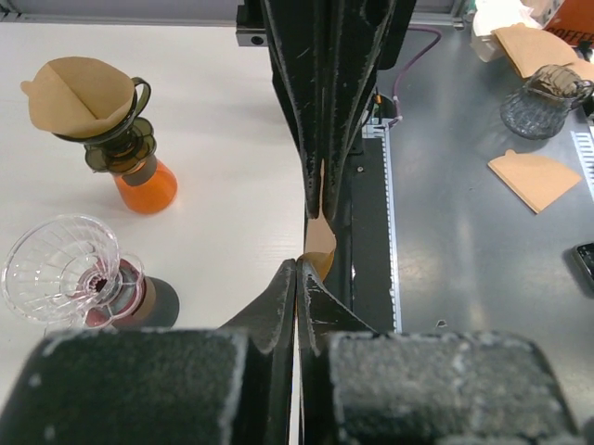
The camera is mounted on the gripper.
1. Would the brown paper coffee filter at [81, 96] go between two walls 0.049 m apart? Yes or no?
no
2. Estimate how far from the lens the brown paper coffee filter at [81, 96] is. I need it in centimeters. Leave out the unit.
43.4
